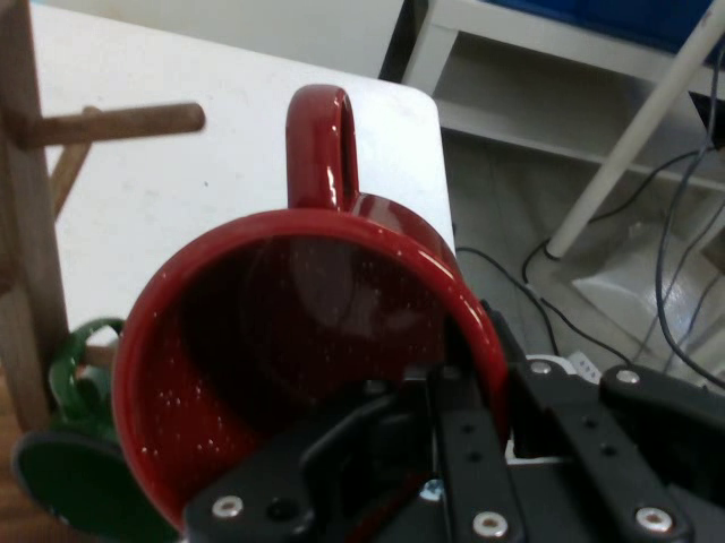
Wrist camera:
**Question:** closer to camera: the spot at (x=645, y=250) or the spot at (x=139, y=67)?
**Answer:** The spot at (x=139, y=67)

**Question:** In terms of depth, which comes first from the camera: the spot at (x=62, y=96) or the spot at (x=370, y=287)?
**Answer:** The spot at (x=370, y=287)

**Question:** So how far is the spot at (x=307, y=286) from the spot at (x=139, y=67) (cm)? No need to be exact. Say it as you would aloud.
**Answer:** Fifty centimetres

**Question:** Distance of the spot at (x=645, y=250) relative to the spot at (x=370, y=287) (cm)? No need to be exact. Say it as you would aloud.
**Answer:** One hundred thirty centimetres

**Question:** Find the depth of the spot at (x=273, y=94). Measure in cm. No need to be exact. Say it as you would aloud.
**Answer:** Sixty-seven centimetres

**Question:** Give me the direct distance from the spot at (x=220, y=292) to the spot at (x=273, y=94). Measure in cm. No need to be exact. Say it as you would aloud.
**Answer:** Fifty centimetres

**Question:** Camera-to-spot at (x=220, y=292) range (cm)? No need to be exact. Say it as you would aloud.
**Answer:** Twenty-one centimetres

**Question:** Quick one: depth of the spot at (x=307, y=286) (cm)? No need to be exact. Say it as you would aloud.
**Answer:** Twenty-two centimetres

